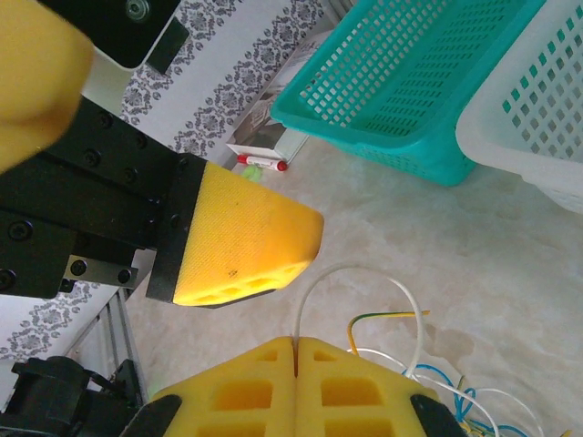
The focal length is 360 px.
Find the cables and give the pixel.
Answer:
(458,410)

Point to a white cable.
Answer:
(351,266)

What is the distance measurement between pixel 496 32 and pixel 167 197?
442 millimetres

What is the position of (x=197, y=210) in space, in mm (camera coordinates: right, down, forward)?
(-37, -5, 139)

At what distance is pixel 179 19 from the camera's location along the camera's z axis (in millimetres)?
619

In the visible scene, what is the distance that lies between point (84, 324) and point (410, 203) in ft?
2.197

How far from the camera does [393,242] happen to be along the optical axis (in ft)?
1.146

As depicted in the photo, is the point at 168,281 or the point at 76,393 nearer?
the point at 168,281

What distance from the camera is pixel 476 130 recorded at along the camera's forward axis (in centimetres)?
22.4

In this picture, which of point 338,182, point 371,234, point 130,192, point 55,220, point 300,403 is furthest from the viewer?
point 338,182

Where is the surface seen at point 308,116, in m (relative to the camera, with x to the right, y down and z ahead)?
(0.021, -0.137, 0.461)

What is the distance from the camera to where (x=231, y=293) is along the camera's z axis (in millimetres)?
132

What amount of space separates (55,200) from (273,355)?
3.51 inches

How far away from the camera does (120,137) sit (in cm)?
13.2

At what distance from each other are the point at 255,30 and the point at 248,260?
687mm

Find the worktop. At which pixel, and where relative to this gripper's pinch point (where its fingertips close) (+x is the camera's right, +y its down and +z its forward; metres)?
(510, 255), offset (0.167, -0.010, 0.179)

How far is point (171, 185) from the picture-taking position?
0.500ft

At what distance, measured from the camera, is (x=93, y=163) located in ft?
0.412

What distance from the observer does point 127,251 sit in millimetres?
153
